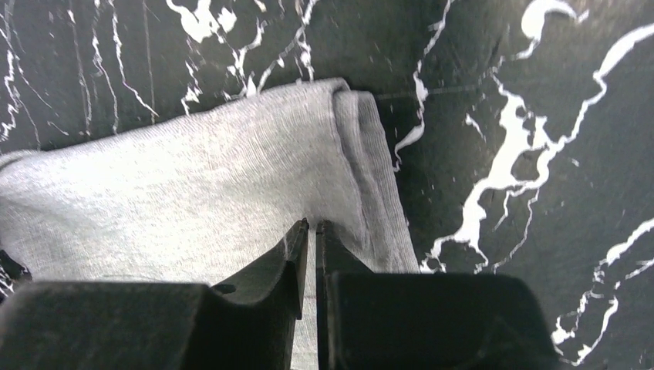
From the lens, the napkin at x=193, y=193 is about 6.4 in away.
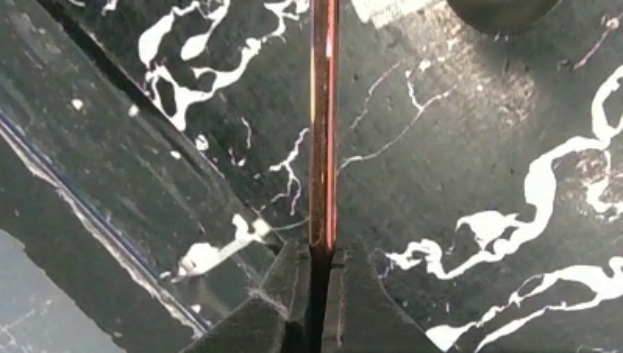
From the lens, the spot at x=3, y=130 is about 13.3 in away.
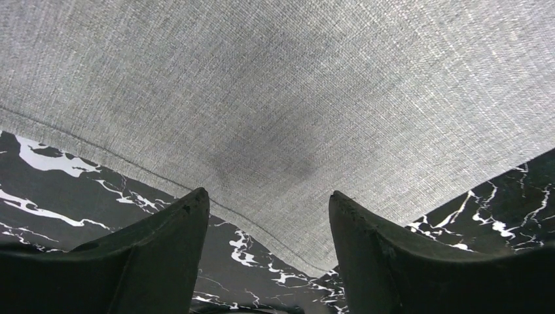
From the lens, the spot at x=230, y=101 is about 5.3 in away.
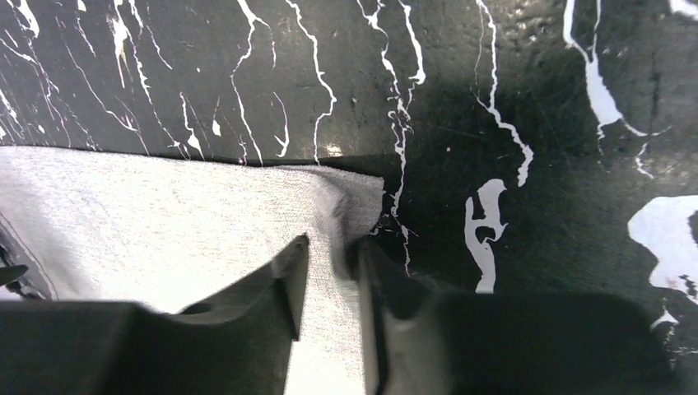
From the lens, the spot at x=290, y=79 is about 5.2 in away.
